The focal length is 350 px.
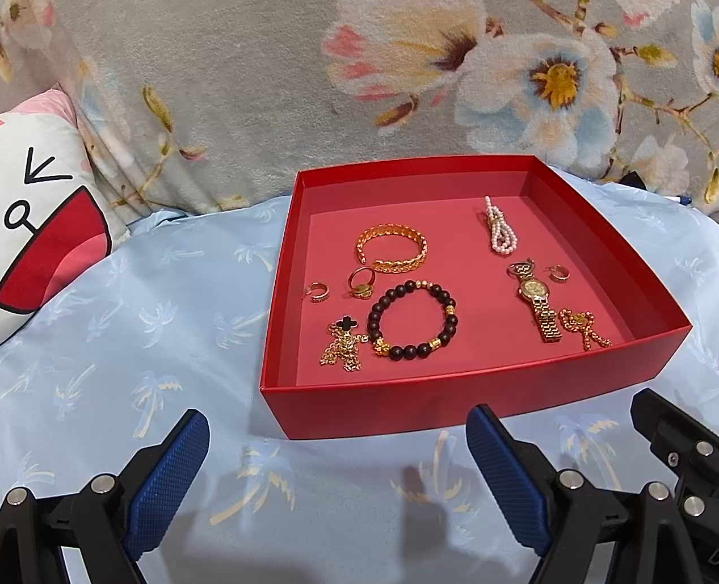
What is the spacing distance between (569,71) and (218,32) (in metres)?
0.394

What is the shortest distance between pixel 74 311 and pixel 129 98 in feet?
0.918

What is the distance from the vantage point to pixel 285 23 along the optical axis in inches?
11.13

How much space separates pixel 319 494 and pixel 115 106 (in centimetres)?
50.2

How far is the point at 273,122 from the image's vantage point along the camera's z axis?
0.370 m

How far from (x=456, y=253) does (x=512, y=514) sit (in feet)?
0.741

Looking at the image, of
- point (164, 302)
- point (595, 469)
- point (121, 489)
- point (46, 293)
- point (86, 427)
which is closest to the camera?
point (121, 489)

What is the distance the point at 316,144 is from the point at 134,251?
24.6 cm

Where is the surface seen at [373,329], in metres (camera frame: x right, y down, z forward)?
(0.009, 0.023, 0.214)

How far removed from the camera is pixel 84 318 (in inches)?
10.57

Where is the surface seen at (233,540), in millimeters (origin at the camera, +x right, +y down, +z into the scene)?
(-54, 110, 119)

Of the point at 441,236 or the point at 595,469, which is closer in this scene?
the point at 595,469

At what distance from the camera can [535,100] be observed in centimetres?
32.4

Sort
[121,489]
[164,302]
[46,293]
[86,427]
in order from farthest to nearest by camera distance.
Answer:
[46,293] → [164,302] → [86,427] → [121,489]

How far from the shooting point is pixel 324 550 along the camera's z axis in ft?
0.381

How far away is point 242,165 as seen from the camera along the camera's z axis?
406 millimetres

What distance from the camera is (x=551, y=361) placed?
133 millimetres

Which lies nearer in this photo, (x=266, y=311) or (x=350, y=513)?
(x=350, y=513)

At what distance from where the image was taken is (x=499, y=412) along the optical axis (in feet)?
0.521

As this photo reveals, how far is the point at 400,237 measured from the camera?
0.298m

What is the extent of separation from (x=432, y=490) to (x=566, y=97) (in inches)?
16.69

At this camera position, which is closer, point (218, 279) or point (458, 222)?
point (218, 279)

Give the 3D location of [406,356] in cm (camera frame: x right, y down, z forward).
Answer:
(2.8, 3.8, 20.1)
